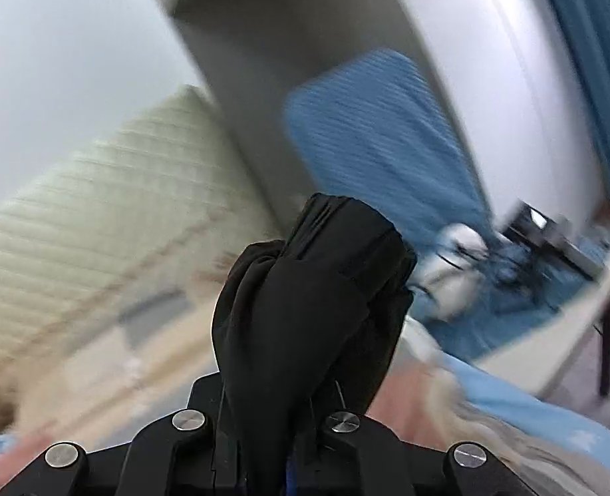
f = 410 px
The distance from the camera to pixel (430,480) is 0.065 m.
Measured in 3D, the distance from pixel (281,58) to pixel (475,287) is 0.814 m.
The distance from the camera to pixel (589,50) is 0.932 m.
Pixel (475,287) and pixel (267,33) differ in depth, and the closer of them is pixel (475,287).
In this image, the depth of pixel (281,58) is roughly 1.090 m.
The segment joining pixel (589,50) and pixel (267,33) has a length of 1.013 m.
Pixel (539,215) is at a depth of 0.659 m.
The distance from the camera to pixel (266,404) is 0.075 m.
